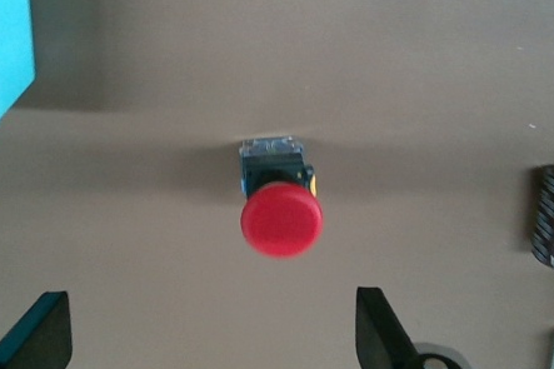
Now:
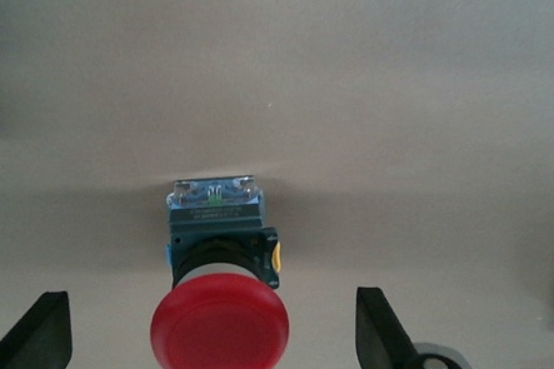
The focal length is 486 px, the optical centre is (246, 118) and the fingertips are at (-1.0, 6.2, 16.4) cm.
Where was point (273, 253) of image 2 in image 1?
[311, 182]
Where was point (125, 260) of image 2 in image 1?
[208, 195]
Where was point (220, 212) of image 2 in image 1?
[276, 157]
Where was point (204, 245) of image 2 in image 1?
[268, 175]
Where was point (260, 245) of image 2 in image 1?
[303, 177]
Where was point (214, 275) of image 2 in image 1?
[277, 187]
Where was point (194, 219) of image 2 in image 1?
[259, 161]
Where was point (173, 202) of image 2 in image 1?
[243, 152]
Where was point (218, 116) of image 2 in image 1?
[271, 96]
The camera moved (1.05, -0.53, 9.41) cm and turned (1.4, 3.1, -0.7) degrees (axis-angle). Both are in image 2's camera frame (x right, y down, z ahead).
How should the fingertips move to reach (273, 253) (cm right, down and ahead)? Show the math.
In image 1: (311, 182)
Lens distortion: small
With the camera's turn undone = (311, 182) rotated by (-1.4, -3.1, 0.7) degrees = (284, 194)
Disparity in y = 194 - 253 = -59 px
Pixels from centre = 194 - 118 = 76 px
Depth = (focal length * move down - pixels from centre * move ahead) / disparity = (486 * (-0.53) - 76 * 9.41) / (-59) = (-257.58 - 715.16) / (-59) = -972.74 / (-59) = 16.5 cm
Right of the camera = (x - centre x) * depth / focal length = (273 - 246) * 16.5 / 486 = 0.9 cm
Down from the camera = (y - centre y) * depth / focal length = (253 - 118) * 16.5 / 486 = 4.6 cm
From the fingertips = (right, down, depth) - fingertips = (0.9, 4.6, 16.5) - (-1.0, 6.2, 16.4) = (1.9, -1.6, 0.1) cm
Between the fingers? maybe
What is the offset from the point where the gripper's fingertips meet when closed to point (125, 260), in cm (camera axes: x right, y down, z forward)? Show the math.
In image 1: (208, 195)
Lens distortion: small
With the camera's turn undone = (208, 195) rotated by (-1.4, -3.1, 0.7) degrees = (180, 207)
Disparity in x = 180 - 125 = 55 px
Pixels from centre = 180 - 246 = -66 px
Depth = (focal length * move right - pixels from centre * move ahead) / disparity = (486 * 1.05 - (-66) * 9.41) / 55 = (510.3 - (-621.06)) / 55 = 1131.36 / 55 = 20.6 cm
Right of the camera = (x - centre x) * depth / focal length = (125 - 246) * 20.6 / 486 = -5.1 cm
Down from the camera = (y - centre y) * depth / focal length = (260 - 118) * 20.6 / 486 = 6.0 cm
From the fingertips = (right, down, depth) - fingertips = (-5.1, 6.0, 20.6) - (-1.0, 6.2, 16.4) = (-4.1, -0.2, 4.2) cm
Between the fingers? no
